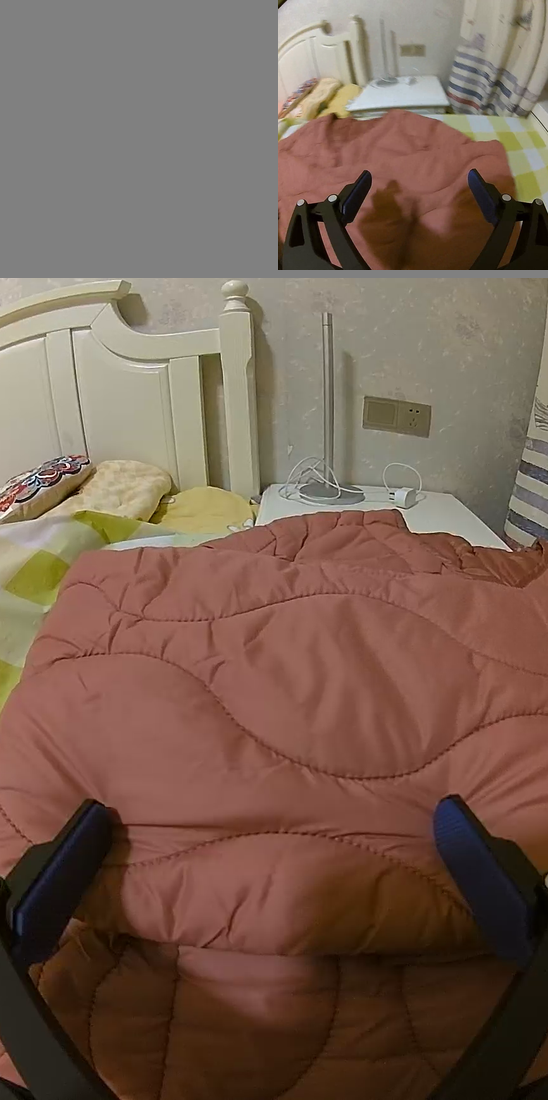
Check if pixel column 512, row 94 is closer to camera than pixel column 430, row 200. Reply YES or NO.
NO

which is deeper pixel column 340, row 52 or pixel column 379, row 238
Pixel column 340, row 52

Need to know the nearer one: pixel column 361, row 166 or pixel column 469, row 230.
Pixel column 469, row 230

distance from camera to pixel column 456, row 110, in centimeters?
67.8 centimetres

